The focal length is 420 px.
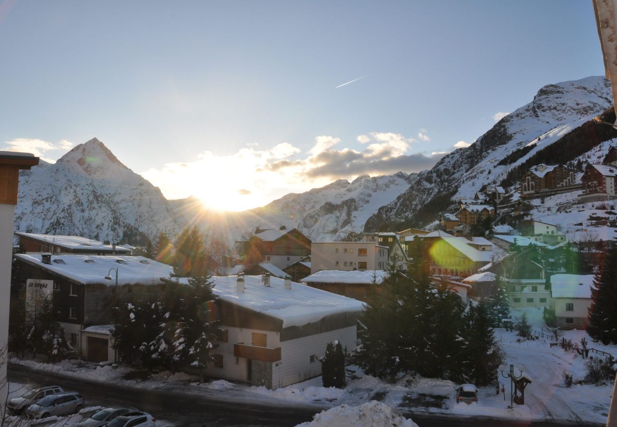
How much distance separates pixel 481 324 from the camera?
2839cm

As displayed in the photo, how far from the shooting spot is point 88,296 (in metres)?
35.1

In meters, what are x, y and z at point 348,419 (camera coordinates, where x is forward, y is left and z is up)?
(14.71, -1.38, -7.18)

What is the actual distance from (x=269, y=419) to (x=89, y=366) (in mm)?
17933

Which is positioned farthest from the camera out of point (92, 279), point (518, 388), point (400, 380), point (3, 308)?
point (92, 279)

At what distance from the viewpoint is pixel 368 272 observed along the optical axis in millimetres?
55469

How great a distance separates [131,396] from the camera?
2458cm

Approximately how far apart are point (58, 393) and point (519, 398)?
81.3 ft

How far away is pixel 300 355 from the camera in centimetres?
2848

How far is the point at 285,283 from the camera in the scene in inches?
1527

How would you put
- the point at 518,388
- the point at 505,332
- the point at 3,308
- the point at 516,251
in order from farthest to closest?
the point at 516,251
the point at 505,332
the point at 518,388
the point at 3,308

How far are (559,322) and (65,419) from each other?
46136 millimetres

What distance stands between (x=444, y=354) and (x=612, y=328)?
2071 cm

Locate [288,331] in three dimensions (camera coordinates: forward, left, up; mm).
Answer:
(27156, 1265, -7606)

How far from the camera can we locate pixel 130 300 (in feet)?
101

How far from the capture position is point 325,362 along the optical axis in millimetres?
26812

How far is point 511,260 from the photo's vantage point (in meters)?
64.0

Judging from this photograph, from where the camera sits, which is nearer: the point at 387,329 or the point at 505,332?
the point at 387,329

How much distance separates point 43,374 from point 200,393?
39.2 ft

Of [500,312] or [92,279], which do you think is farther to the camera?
[500,312]

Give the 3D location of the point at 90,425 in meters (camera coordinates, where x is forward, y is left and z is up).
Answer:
(18.45, 9.52, -9.27)

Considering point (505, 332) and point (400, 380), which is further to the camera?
point (505, 332)

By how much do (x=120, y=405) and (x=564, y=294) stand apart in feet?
145
